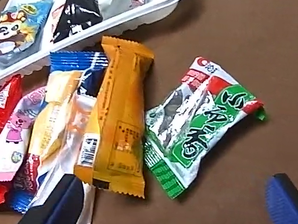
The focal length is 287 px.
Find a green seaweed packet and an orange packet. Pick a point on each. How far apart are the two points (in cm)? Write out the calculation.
Green seaweed packet: at (199, 124), depth ≈ 16.7 cm
Orange packet: at (123, 114), depth ≈ 17.7 cm
Gap in the image plane ≈ 4.7 cm
Depth gap = 17.7 - 16.7 = 1.0 cm
Total distance = √(gap in the image plane² + depth gap²) = √(4.7² + 1.0²) = 4.8 cm
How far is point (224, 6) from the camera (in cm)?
23.0
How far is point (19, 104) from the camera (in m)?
0.212
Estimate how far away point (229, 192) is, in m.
0.159
